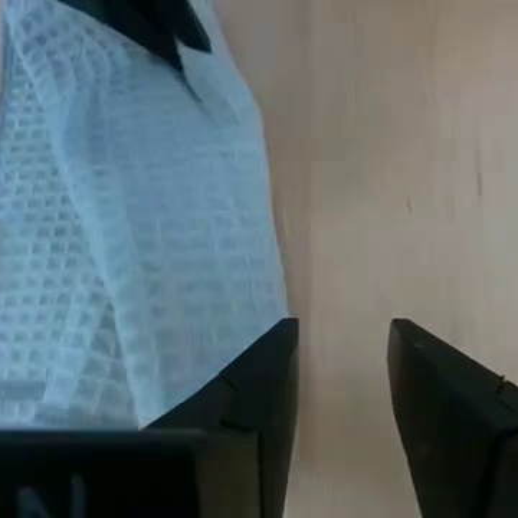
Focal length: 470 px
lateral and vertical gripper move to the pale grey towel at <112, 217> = 2.9 inches left and 0.6 inches up
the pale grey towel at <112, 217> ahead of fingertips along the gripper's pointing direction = 2.2 inches
